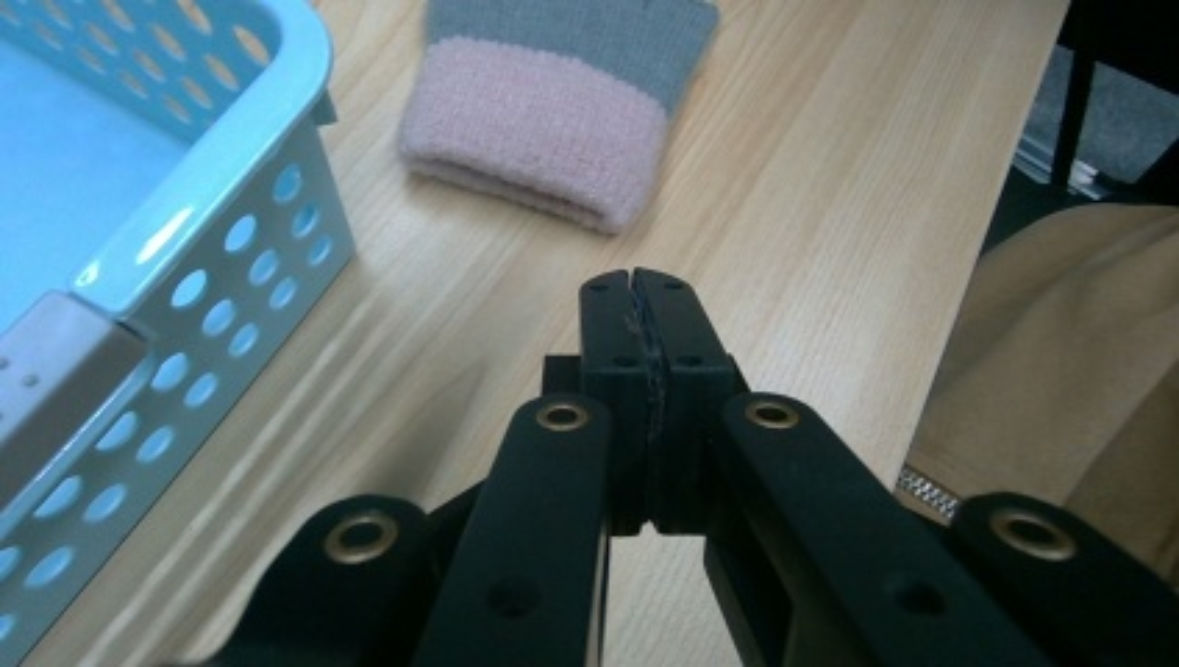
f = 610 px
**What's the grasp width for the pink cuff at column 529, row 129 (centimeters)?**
5.1 centimeters

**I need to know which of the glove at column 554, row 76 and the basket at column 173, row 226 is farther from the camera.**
The glove

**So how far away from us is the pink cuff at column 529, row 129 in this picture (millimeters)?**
189 millimeters

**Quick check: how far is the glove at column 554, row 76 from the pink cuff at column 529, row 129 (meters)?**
0.024 meters

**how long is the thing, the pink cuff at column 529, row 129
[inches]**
3.2 inches

